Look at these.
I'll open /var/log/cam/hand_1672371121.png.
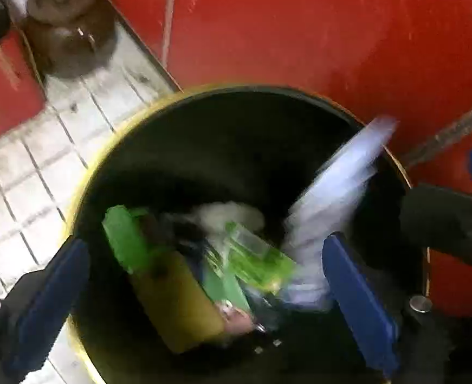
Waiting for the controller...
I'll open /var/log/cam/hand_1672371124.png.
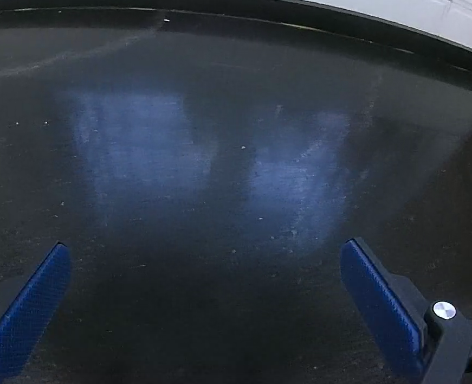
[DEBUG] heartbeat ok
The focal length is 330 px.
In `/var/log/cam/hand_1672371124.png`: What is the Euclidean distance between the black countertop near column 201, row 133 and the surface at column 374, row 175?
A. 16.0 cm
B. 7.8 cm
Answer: A.
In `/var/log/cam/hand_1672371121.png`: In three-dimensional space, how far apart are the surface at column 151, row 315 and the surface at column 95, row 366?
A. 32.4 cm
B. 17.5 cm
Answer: B.
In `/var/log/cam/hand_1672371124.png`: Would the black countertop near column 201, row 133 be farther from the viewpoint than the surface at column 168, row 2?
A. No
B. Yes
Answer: A.
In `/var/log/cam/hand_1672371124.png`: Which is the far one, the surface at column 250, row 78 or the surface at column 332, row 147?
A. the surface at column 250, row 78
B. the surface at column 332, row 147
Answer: A.
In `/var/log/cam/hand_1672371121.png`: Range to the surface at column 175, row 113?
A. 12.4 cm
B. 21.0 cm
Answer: B.
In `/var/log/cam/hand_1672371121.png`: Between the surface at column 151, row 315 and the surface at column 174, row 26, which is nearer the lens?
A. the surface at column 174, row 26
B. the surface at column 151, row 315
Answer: B.
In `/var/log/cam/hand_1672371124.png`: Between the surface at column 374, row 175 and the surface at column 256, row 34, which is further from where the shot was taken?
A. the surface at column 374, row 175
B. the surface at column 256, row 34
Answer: B.
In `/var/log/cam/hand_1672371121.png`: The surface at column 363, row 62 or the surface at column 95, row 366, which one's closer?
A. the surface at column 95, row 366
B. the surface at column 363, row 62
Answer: A.
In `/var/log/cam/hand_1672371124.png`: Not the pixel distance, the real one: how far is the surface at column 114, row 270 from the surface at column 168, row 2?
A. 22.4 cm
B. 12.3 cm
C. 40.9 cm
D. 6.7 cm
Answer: C.
